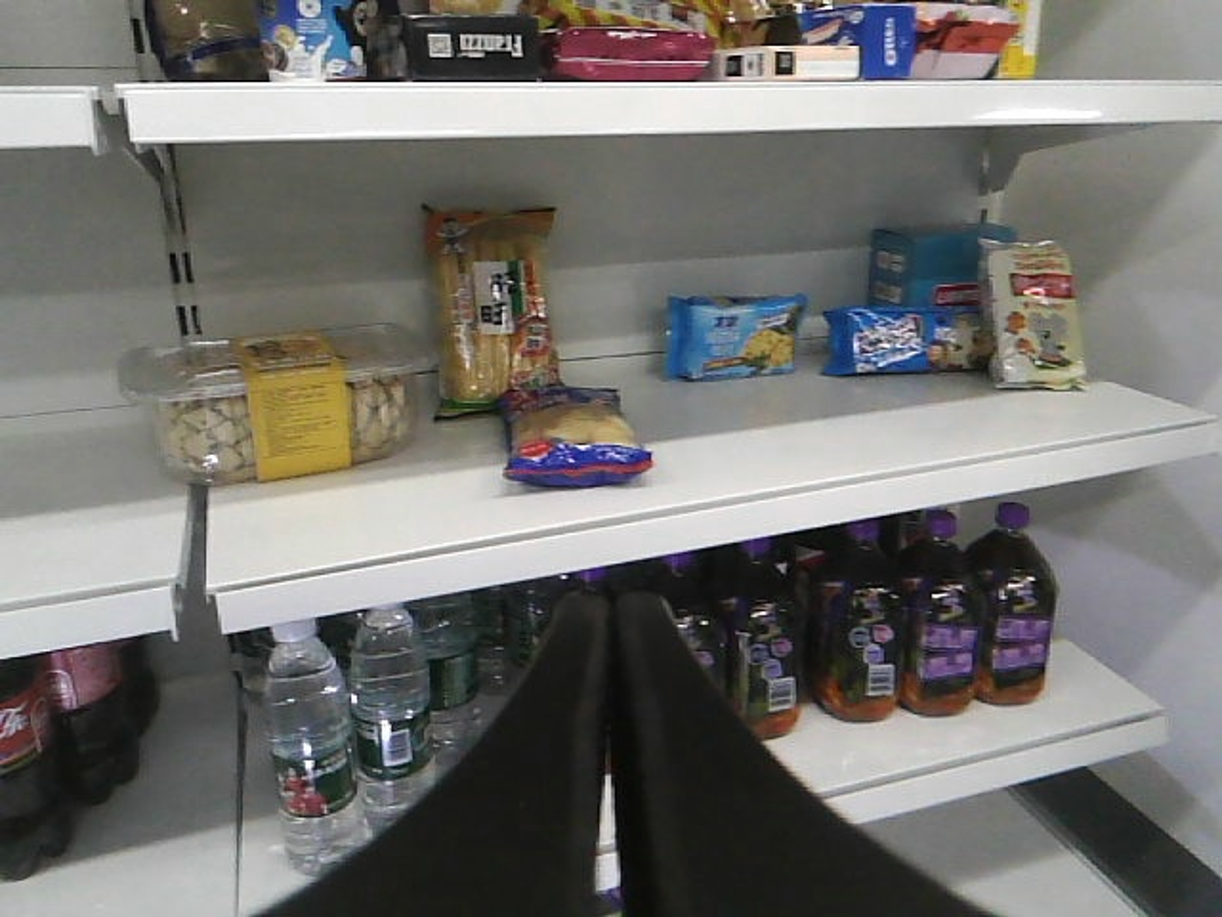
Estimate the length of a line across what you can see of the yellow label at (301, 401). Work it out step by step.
True size ≈ 7.1 cm
Edge pixels: (251, 410), (347, 394)
Size in the image = sqrt((347 - 251)^2 + (410 - 394)^2) = 97 px
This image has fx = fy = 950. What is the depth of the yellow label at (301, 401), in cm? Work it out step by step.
Depth = focal length * true size / size in the image = 950 * 7.1 / 97 = 69.5 cm
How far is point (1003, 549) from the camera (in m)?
0.933
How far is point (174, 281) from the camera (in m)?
0.877
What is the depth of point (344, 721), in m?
0.742
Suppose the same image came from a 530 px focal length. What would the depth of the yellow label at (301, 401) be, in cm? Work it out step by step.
Depth = focal length * true size / size in the image = 530 * 7.1 / 97 = 38.8 cm
